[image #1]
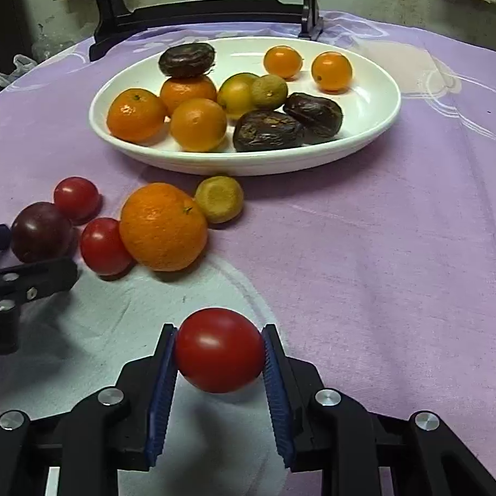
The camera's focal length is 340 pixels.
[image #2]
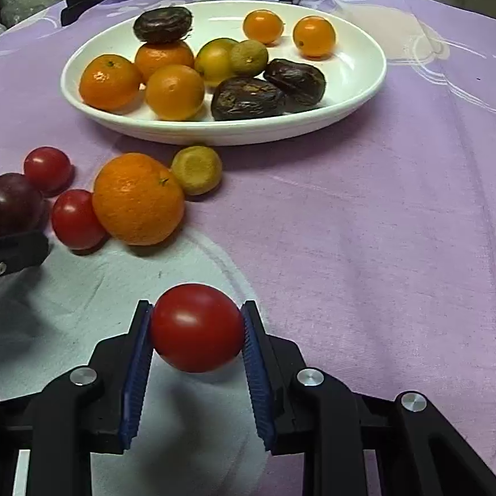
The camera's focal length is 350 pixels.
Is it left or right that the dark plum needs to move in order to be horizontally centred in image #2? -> Right
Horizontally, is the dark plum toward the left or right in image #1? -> Left
